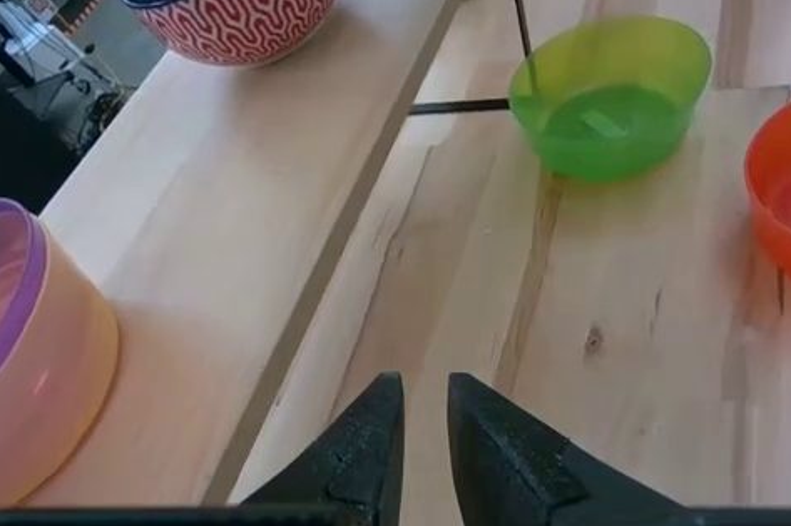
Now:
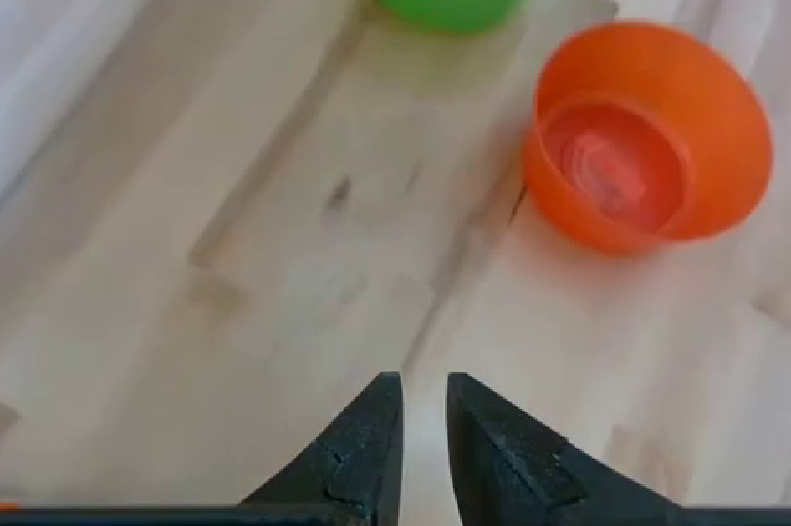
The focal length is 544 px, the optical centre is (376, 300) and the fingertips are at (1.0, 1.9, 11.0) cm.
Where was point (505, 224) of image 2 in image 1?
[778, 314]
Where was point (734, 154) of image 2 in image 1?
out of view
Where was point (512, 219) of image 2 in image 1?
[783, 307]
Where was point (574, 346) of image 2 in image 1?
out of view
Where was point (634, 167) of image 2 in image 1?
out of view
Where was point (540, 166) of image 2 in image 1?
[787, 245]
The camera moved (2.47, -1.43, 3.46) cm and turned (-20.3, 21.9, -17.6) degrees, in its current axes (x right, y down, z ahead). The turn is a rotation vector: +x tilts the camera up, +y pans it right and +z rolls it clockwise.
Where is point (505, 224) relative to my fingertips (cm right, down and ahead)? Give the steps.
Match in image 1: (778, 314)
Lens distortion: small, but the shift is too small to rely on once the turn is undone
Depth by eye ≈ 28.2 cm
Right of the camera = (x − centre x) × depth ÷ focal length = (505 − 376) × 28.2 ÷ 544 = 6.7 cm
Down from the camera = (y − centre y) × depth ÷ focal length = (224 − 300) × 28.2 ÷ 544 = -3.9 cm
From the fingertips = (right, down, depth) − fingertips = (6.7, -3.9, 28.2) − (1.0, 1.9, 11.0) = (5.7, -5.8, 17.2) cm
Between the fingers? no
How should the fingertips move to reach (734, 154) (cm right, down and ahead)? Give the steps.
Match in image 1: out of view, so can't triangulate
Depth by eye ≈ 26.8 cm
Right of the camera ≈ 17.9 cm
Down from the camera ≈ -7.3 cm
From the fingertips = (right, down, depth) − fingertips = (17.9, -7.3, 26.8) − (1.0, 1.9, 11.0) = (16.9, -9.2, 15.8) cm
Between the fingers? no
